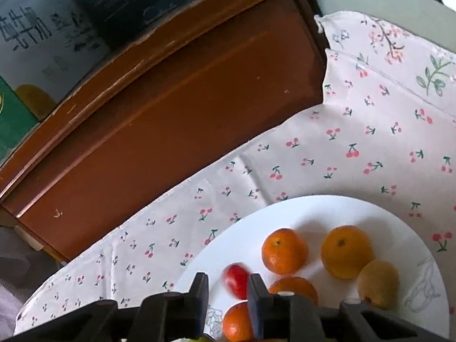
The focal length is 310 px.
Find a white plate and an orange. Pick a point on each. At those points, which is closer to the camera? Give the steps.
White plate: at (314, 216), depth ≈ 22.1 cm
Orange: at (346, 250), depth ≈ 16.8 cm
Depths: 16.8 < 22.1
Closer to the camera: orange
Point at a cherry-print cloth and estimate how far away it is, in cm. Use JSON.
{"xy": [414, 131], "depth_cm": 20.6}
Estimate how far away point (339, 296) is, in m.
0.176
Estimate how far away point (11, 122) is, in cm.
25.6
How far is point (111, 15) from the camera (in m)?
0.426
